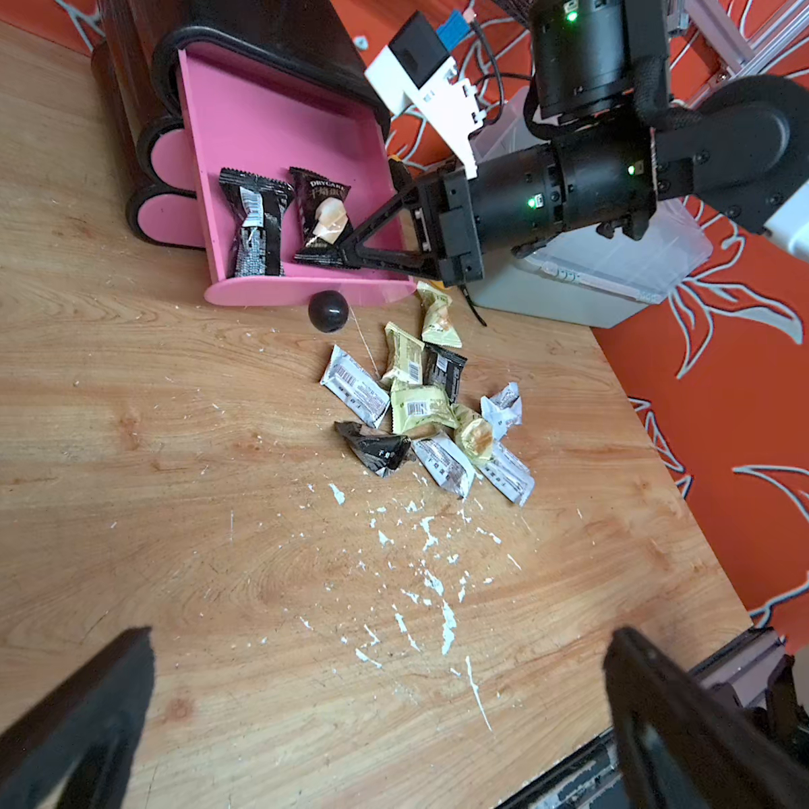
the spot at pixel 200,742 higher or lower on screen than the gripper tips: Lower.
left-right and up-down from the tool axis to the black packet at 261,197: 7.7 cm left; 5.9 cm up.
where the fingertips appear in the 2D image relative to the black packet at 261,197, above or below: Below.
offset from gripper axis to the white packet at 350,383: 2.2 cm left; 10.1 cm down.
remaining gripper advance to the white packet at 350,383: 32.8 cm.
